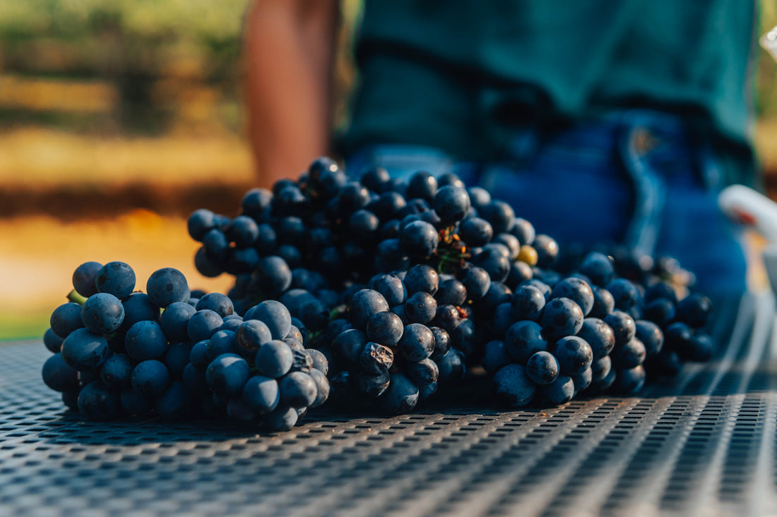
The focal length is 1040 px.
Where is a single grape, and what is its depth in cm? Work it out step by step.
Pixel: (85, 350)
Edges: (62, 346), (109, 354)
Apparent size = √((109 − 62)² + (354 − 346)²) = 48 px
Real size ≈ 1.5 cm
Distance from the camera = focal length × real size ÷ apparent size = 1040 × 1.5 ÷ 48 = 32.5 cm
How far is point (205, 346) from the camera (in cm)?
32.5
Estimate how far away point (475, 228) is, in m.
0.350
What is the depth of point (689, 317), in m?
0.374
